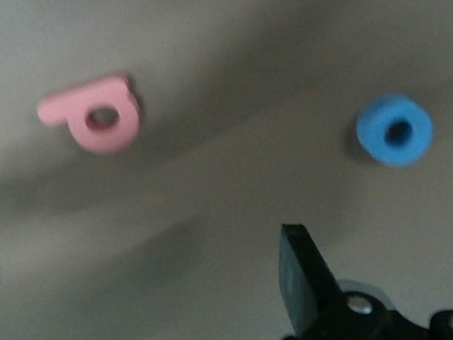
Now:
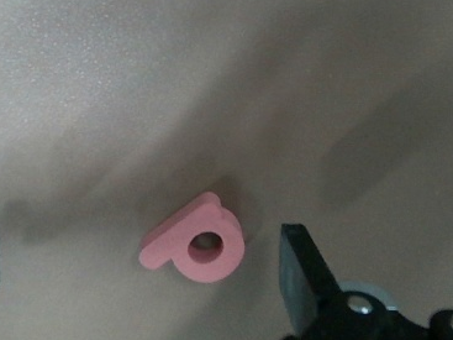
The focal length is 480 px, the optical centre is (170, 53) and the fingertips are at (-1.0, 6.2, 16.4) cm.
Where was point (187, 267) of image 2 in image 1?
[78, 131]
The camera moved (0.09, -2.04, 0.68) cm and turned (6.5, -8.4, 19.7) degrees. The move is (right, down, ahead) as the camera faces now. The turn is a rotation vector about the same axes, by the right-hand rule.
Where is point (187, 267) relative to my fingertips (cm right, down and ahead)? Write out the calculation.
In image 1: (78, 131)
Lens distortion: small
Without the rotation = (78, 131) rotated by (-6.5, 8.4, -19.7) degrees = (188, 201)
Shift in y = 201 - 267 = -66 px
Pixels from centre = 201 - 53 = 148 px
Depth = (focal length * move down - pixels from centre * move ahead) / shift = (480 * (-2.04) - 148 * 0.68) / (-66) = (-979.2 - 100.64) / (-66) = -1079.84 / (-66) = 16.4 cm
Right of the camera = (x - centre x) * depth / focal length = (187 - 170) * 16.4 / 480 = 0.6 cm
Down from the camera = (y - centre y) * depth / focal length = (267 - 53) * 16.4 / 480 = 7.3 cm
Offset = (right, down, depth) - fingertips = (0.6, 7.3, 16.4) - (-1.0, 6.2, 16.4) = (1.6, 1.1, 0.0) cm
Would closing now pinch that exact spot? maybe
